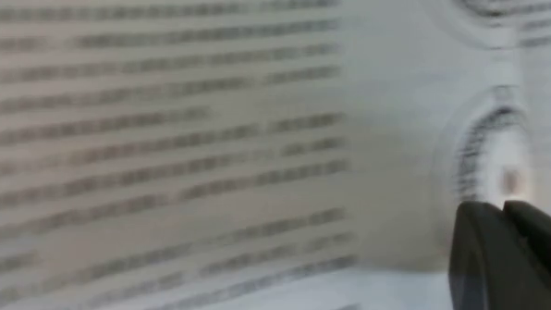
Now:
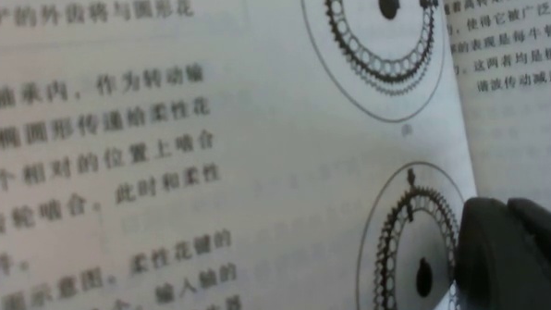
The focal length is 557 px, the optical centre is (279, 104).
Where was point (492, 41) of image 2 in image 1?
[529, 6]
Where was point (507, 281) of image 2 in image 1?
on the gripper
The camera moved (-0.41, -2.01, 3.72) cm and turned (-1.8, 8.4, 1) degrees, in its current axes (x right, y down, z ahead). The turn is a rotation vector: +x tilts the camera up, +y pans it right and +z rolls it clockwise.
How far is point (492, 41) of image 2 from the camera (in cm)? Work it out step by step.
Same point in image 1: (529, 6)
Lens distortion: small
Corrected for the turn = (529, 6) rotated by (1.8, -8.4, -1) degrees = (436, -10)
Shift in x = 436 - 492 = -56 px
Pixels from centre = 436 - 279 = 157 px
Depth = (focal length * move right - pixels from centre * move ahead) / shift = (557 * (-0.41) - 157 * 3.72) / (-56) = (-228.37 - 584.04) / (-56) = -812.41 / (-56) = 14.5 cm
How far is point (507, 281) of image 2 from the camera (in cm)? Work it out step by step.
Same point in image 1: it moves with the camera, so can't triangulate
Estimated depth ~ 8.1 cm
